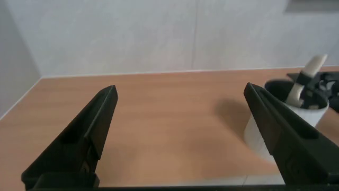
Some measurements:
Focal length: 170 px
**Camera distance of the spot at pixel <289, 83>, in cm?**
45.9 cm

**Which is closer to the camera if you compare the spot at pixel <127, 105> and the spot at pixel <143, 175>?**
The spot at pixel <143, 175>

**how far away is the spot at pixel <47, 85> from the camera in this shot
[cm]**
79.9 cm

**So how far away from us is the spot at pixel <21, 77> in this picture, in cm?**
75.3 cm

